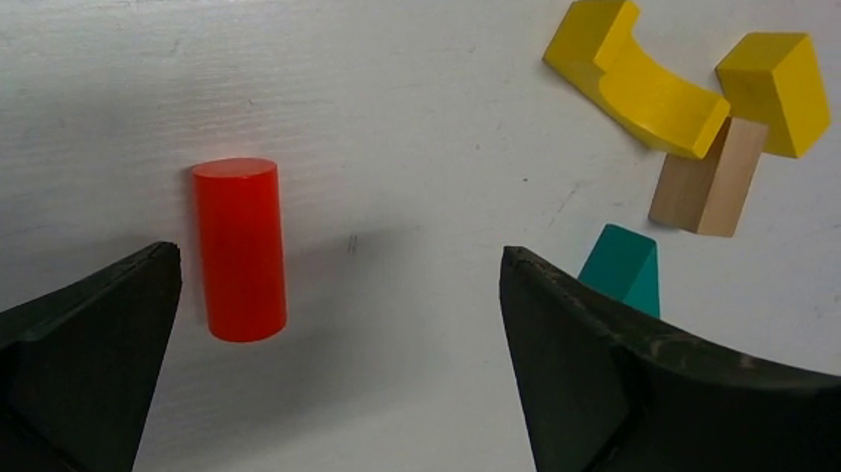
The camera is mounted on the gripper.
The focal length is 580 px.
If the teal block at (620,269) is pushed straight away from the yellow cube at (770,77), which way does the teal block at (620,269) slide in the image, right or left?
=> left
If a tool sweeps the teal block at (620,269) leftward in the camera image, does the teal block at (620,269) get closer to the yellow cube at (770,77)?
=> no
